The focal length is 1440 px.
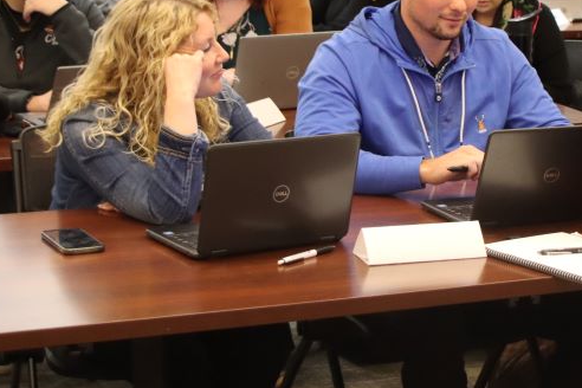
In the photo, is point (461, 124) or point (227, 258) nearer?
point (227, 258)

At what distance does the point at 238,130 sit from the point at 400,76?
39cm

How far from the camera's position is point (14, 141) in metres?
3.67

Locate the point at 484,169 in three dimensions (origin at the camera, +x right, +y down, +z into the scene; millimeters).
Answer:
(371, -46, 2746)

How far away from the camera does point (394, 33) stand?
10.8 feet

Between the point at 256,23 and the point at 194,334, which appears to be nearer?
the point at 194,334

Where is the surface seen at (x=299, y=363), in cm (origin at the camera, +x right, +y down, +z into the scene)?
(2, 39, 338)

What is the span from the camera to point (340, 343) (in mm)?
3067

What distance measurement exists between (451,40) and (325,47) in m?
0.29

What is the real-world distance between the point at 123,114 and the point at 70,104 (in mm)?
129

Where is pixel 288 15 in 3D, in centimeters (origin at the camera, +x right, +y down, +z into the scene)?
(-1, -61, 490)

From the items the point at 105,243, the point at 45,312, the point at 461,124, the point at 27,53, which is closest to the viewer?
the point at 45,312

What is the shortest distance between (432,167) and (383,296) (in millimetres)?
647

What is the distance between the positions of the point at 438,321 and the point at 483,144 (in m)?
0.59

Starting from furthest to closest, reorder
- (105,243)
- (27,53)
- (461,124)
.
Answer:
(27,53)
(461,124)
(105,243)

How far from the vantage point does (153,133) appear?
2902 mm

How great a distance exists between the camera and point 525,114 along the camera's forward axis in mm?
3408

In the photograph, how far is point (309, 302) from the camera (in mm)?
2369

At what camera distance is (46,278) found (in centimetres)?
251

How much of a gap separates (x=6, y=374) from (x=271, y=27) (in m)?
1.50

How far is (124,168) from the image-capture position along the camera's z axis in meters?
2.88

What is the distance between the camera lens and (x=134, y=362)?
2.51 m
